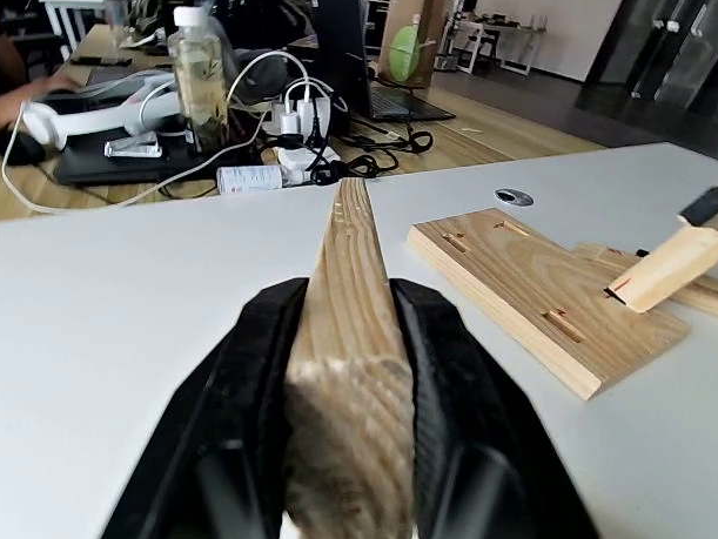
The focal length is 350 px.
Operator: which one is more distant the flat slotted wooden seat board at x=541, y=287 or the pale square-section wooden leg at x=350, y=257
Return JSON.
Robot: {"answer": "flat slotted wooden seat board"}
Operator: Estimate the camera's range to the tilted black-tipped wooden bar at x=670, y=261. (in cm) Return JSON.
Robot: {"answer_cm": 30.2}
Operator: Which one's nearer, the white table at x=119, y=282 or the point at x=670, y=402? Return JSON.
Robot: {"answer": "point at x=670, y=402"}
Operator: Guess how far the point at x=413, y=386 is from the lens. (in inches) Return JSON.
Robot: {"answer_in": 2.6}
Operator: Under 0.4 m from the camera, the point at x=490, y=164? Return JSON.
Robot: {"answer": false}
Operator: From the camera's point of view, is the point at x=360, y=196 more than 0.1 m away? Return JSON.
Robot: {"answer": true}
